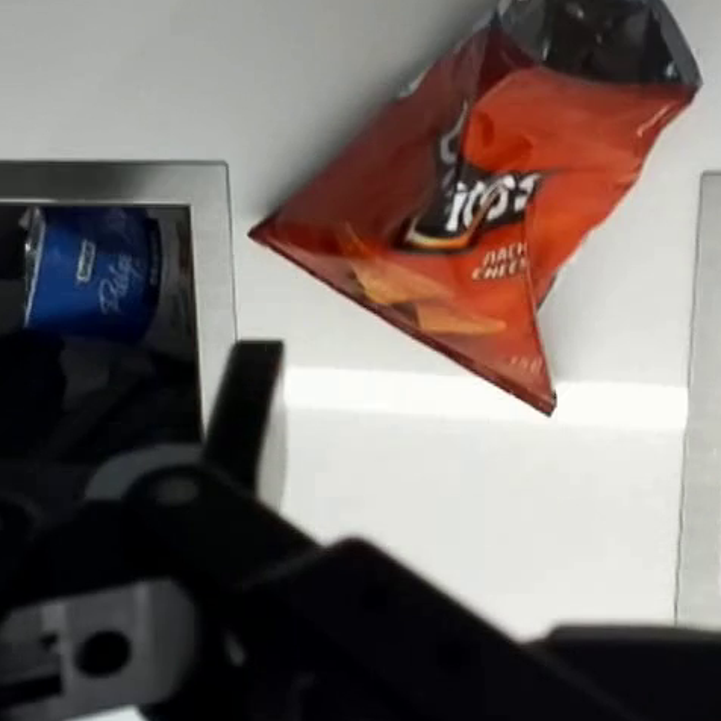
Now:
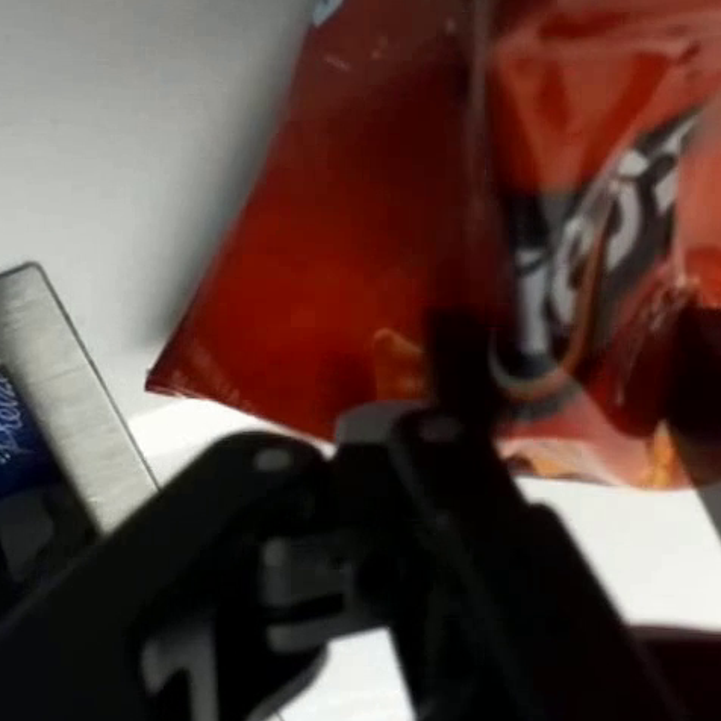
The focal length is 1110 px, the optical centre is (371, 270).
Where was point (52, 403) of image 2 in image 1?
[200, 234]
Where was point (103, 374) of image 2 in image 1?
[232, 224]
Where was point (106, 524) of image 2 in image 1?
[198, 308]
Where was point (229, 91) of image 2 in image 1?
[349, 116]
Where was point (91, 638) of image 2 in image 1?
on the gripper
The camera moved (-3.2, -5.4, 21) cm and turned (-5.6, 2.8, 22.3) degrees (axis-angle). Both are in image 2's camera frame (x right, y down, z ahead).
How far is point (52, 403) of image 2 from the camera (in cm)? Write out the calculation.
In image 1: (200, 234)
Lens distortion: small
Without the rotation = (200, 234) rotated by (5.6, -2.8, -22.3) degrees = (122, 206)
Shift in y = 206 - 403 = -197 px
Pixels from centre = 206 - 270 = -64 px
Depth = (focal length * move down - pixels from centre * move ahead) / shift = (1110 * (-5.4) - (-64) * 21) / (-197) = (-5994 - (-1344)) / (-197) = -4650 / (-197) = 23.6 cm
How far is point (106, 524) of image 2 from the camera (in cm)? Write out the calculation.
In image 1: (198, 308)
Lens distortion: small
Without the rotation = (198, 308) rotated by (5.6, -2.8, -22.3) degrees = (150, 276)
Shift in y = 276 - 524 = -248 px
Pixels from centre = 276 - 270 = 6 px
Depth = (focal length * move down - pixels from centre * move ahead) / shift = (1110 * (-5.4) - 6 * 21) / (-248) = (-5994 - 126) / (-248) = -6120 / (-248) = 24.7 cm
